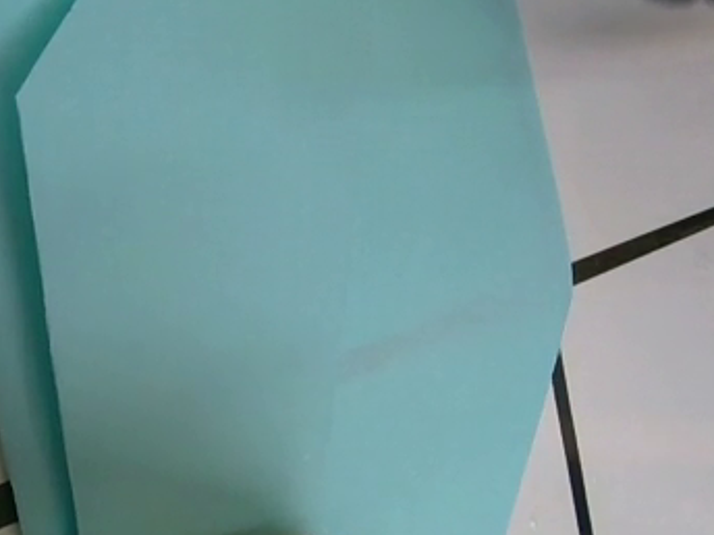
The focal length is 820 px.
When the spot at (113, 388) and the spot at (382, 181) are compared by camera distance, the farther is the spot at (382, 181).
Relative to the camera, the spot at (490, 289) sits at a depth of 0.13 m.
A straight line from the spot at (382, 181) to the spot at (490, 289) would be 0.03 m long.
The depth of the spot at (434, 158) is 0.12 m.
